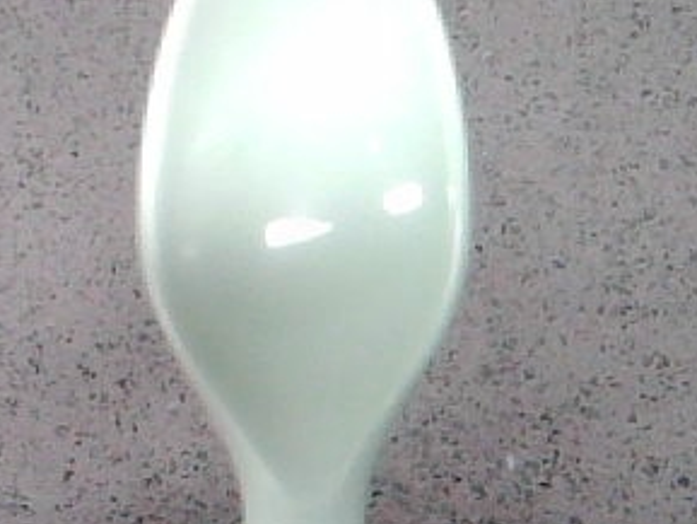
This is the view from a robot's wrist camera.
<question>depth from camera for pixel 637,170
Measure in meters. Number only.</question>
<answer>0.365</answer>
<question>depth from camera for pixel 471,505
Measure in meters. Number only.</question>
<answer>0.323</answer>
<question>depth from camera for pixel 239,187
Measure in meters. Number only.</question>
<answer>0.119</answer>
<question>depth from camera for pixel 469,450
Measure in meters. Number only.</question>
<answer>0.330</answer>
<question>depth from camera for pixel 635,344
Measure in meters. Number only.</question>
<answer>0.344</answer>
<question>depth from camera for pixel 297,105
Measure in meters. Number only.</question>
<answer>0.121</answer>
